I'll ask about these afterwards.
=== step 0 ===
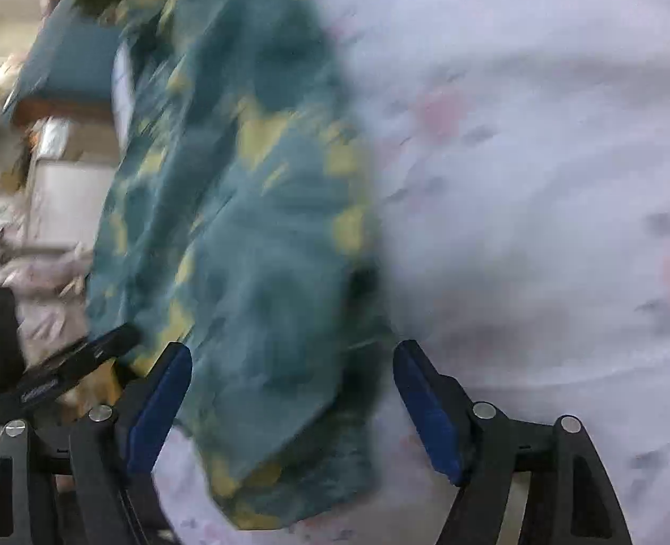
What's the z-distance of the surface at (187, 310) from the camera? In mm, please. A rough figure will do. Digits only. 157
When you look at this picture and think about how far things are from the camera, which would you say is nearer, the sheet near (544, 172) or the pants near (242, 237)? sheet
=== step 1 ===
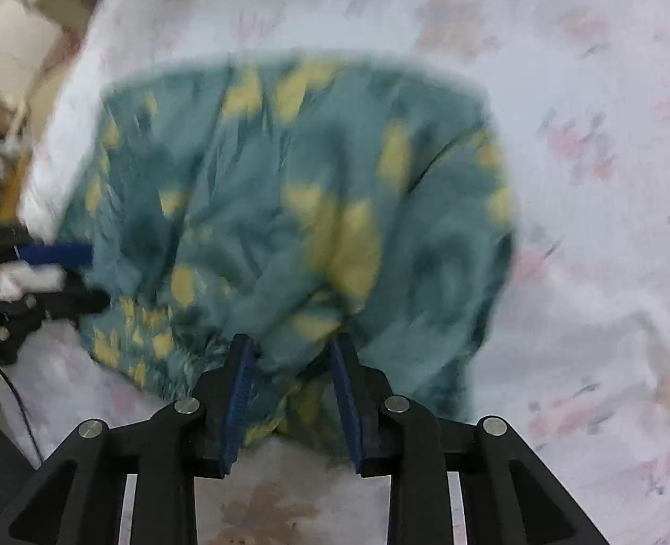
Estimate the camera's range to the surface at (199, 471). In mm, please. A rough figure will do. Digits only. 62
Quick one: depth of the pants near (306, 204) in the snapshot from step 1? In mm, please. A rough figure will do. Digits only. 130
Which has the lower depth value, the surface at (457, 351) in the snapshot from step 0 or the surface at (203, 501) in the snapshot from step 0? surface at (457, 351) in the snapshot from step 0
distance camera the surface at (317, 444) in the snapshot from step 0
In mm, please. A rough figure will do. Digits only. 117
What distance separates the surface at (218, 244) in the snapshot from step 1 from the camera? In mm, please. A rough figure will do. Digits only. 142
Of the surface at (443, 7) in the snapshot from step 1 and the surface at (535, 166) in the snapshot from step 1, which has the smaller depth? surface at (535, 166) in the snapshot from step 1
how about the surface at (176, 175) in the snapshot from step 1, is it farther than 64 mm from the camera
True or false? true
